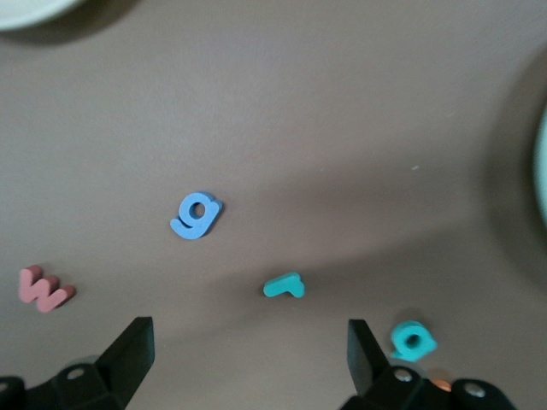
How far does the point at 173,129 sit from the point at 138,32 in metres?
0.07

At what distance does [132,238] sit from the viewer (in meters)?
0.23

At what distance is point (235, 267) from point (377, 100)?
146 mm

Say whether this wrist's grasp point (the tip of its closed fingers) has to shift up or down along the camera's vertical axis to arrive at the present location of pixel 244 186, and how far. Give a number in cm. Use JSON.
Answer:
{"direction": "up", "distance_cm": 7.3}

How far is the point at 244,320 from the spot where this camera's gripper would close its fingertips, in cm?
7.8

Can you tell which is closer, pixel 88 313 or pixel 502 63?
pixel 502 63

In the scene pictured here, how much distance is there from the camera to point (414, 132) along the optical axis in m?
0.21

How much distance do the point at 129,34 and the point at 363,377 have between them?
0.23 meters

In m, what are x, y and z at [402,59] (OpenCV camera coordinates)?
(0.079, -0.092, 0.205)

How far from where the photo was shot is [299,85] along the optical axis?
211 millimetres

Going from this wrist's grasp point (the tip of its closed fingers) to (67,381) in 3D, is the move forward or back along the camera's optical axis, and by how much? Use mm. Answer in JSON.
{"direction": "back", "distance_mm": 63}

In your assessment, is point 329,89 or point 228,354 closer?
point 329,89

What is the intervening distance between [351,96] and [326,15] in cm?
5.1

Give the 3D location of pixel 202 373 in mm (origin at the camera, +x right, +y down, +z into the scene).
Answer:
(-54, 125, 246)

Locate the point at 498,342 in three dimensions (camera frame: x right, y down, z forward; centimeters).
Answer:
(15.6, 9.5, 22.9)

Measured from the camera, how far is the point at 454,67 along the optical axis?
0.20 m

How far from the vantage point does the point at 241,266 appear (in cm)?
23.1

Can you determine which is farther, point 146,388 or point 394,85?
point 146,388

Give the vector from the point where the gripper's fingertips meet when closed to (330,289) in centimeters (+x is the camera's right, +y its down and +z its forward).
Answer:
(4.9, -0.2, 6.6)

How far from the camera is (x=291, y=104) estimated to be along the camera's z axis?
8.38 inches

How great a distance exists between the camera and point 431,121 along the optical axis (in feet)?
0.69

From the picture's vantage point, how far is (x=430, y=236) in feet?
0.72

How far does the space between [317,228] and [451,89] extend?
0.12 metres

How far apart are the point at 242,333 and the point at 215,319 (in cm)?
2.2

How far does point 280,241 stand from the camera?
227 millimetres
